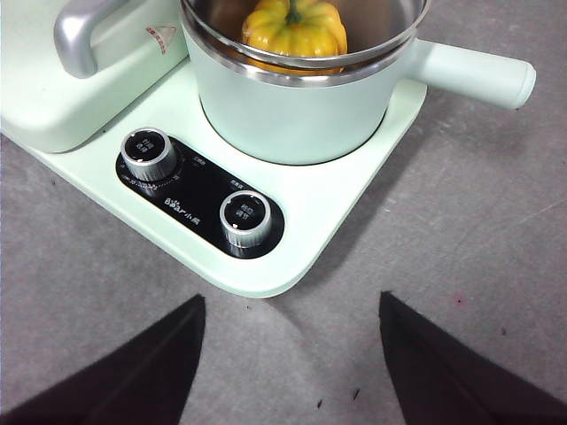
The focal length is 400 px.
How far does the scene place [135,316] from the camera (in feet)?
0.966

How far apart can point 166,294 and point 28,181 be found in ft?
0.529

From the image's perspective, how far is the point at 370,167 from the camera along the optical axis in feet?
0.981

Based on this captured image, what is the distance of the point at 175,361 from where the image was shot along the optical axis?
98mm

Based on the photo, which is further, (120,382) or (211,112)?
(211,112)

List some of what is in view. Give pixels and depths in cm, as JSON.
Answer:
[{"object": "pot", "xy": [292, 114], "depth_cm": 24.8}, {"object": "pumpkin", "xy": [296, 29], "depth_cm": 29.1}, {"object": "grey table", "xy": [478, 230], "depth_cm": 34.0}]

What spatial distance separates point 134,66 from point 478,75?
242mm

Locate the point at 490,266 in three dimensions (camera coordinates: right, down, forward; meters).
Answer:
(0.162, 0.045, 0.325)

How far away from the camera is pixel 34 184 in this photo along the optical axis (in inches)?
13.39

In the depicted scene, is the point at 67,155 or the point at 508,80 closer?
the point at 508,80

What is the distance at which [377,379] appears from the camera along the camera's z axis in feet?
0.926

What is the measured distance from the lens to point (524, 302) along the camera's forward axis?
1.027 ft

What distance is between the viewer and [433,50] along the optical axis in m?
0.267

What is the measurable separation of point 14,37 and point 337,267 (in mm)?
299

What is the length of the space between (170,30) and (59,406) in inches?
11.94

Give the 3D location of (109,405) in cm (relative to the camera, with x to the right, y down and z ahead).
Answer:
(-3.2, 3.4, 7.0)

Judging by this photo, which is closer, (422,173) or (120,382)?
(120,382)

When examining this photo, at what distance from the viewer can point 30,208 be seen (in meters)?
0.330
